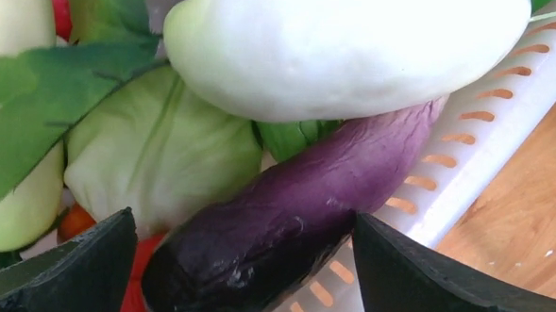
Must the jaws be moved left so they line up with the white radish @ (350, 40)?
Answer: no
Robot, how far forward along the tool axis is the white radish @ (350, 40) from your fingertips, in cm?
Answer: 3.1 cm
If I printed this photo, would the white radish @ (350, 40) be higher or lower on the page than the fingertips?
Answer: higher
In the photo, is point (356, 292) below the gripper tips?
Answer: yes
